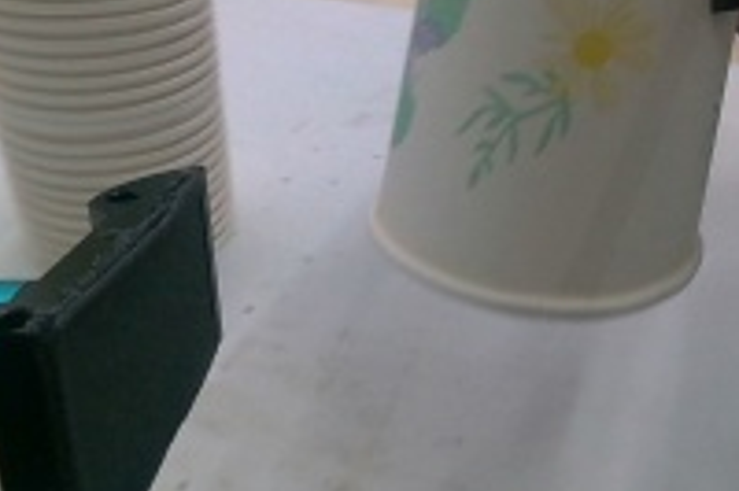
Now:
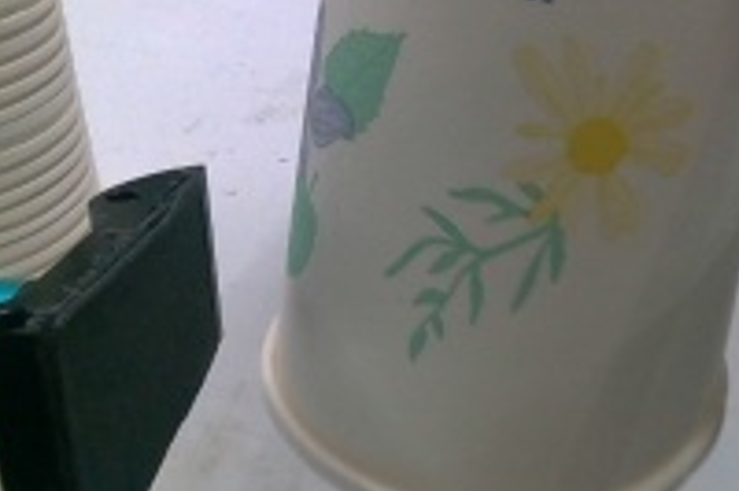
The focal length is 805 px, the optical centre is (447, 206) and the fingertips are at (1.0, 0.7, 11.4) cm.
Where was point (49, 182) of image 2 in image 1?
[198, 158]
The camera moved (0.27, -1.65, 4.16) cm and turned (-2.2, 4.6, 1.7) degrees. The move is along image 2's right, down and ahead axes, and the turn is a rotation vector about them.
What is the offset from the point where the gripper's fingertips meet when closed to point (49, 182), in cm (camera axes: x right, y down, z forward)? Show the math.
In image 1: (198, 158)
Lens distortion: small
Without the rotation = (198, 158) rotated by (2.2, -4.6, -1.7) degrees = (123, 134)
Shift in x = 123 - 49 = 74 px
Pixels from centre = 123 - 447 = -324 px
Depth = (focal length × move right - pixels from centre × move ahead) / shift = (805 × 0.27 - (-324) × 4.16) / 74 = (217.35 - (-1347.84)) / 74 = 1565.19 / 74 = 21.2 cm
Right of the camera = (x - centre x) × depth / focal length = (49 - 447) × 21.2 / 805 = -10.5 cm
Down from the camera = (y - centre y) × depth / focal length = (182 - 206) × 21.2 / 805 = -0.6 cm
From the fingertips = (right, down, depth) - fingertips = (-10.5, -0.6, 21.2) - (1.0, 0.7, 11.4) = (-11.5, -1.3, 9.8) cm
Between the fingers? no
